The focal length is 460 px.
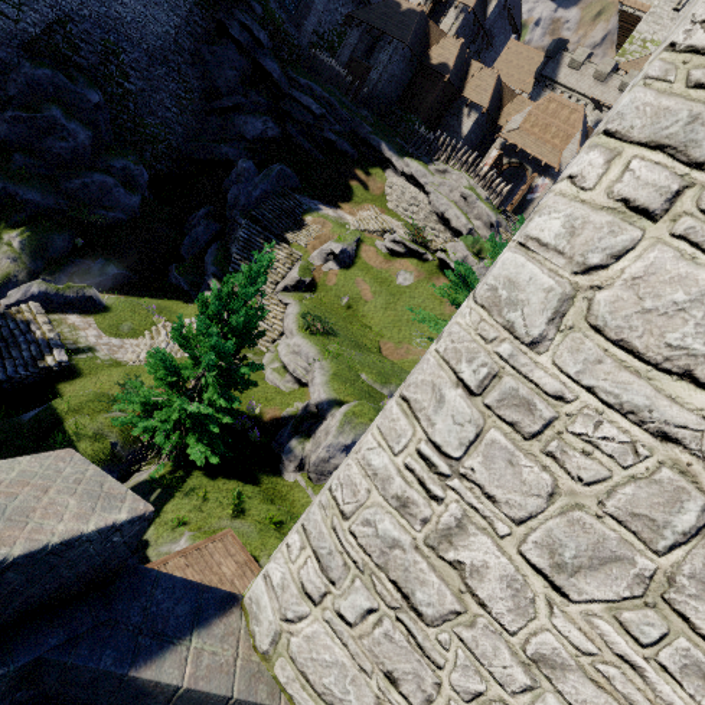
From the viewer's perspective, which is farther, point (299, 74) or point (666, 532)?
point (299, 74)

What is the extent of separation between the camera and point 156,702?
3616mm

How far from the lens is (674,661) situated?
98.3 inches

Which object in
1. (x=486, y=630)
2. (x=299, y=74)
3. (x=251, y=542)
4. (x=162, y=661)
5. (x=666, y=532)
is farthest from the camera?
(x=299, y=74)

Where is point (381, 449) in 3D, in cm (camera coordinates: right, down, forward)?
(22, 76, 355)

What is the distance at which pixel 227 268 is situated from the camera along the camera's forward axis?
86.4 ft

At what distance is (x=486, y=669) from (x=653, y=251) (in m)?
2.81

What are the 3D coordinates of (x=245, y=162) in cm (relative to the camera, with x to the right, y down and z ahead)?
(-719, -1259, 3144)

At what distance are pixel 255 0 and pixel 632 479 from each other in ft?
122

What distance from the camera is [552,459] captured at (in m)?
2.82

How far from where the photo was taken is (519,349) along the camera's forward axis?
293cm

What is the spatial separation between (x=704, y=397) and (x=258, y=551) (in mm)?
12109

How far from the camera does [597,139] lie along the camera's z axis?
2880mm

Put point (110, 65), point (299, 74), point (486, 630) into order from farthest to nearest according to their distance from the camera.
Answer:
point (299, 74)
point (110, 65)
point (486, 630)

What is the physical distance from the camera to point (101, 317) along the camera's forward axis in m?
21.6

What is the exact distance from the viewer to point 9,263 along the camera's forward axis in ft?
73.6

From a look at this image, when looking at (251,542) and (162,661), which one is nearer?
(162,661)

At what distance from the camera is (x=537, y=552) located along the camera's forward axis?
286cm

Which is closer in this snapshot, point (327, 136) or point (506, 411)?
point (506, 411)

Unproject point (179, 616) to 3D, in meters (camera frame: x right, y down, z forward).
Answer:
(-1.58, 2.41, 4.00)

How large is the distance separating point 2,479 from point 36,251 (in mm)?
25033

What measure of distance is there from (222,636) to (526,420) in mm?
3378

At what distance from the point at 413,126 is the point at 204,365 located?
3547 cm
